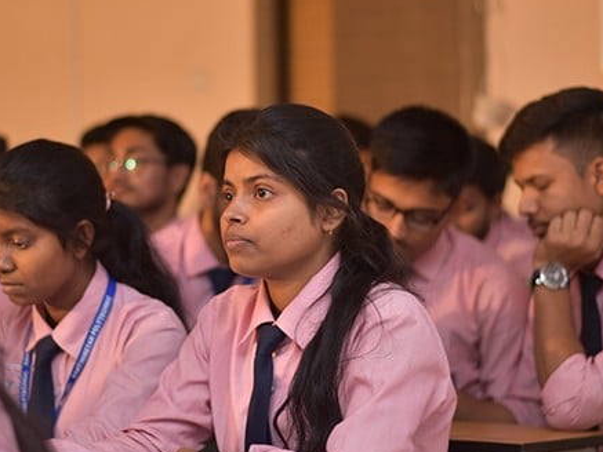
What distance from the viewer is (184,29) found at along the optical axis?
21.9 feet

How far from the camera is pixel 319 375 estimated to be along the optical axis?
2.48 meters

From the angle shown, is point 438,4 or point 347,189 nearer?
point 347,189

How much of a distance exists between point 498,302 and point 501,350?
13 cm

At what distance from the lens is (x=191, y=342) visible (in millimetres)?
2749

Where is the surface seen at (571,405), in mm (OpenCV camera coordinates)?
(556, 370, 3140)

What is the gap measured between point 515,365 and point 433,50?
2736 mm

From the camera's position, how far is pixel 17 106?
7255 mm

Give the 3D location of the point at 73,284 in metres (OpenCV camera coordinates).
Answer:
(-0.47, 0.12, 3.12)

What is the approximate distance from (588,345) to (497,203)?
1847 mm

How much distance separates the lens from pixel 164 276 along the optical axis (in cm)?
327

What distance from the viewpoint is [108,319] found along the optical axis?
10.0 ft

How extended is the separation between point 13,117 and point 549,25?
2.78 m

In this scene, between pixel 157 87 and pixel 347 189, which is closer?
pixel 347 189

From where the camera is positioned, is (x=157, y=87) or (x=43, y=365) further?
(x=157, y=87)

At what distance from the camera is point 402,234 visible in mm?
3800

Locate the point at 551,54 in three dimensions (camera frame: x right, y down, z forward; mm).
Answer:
(944, -650, 5765)

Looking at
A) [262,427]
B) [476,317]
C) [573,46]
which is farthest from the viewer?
[573,46]

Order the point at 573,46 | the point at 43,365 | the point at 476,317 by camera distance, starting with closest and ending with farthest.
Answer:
the point at 43,365
the point at 476,317
the point at 573,46

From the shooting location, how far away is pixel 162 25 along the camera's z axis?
6.74m

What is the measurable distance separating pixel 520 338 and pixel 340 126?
1277mm

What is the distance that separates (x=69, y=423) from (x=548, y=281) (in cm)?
112

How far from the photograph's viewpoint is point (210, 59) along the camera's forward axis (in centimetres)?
658
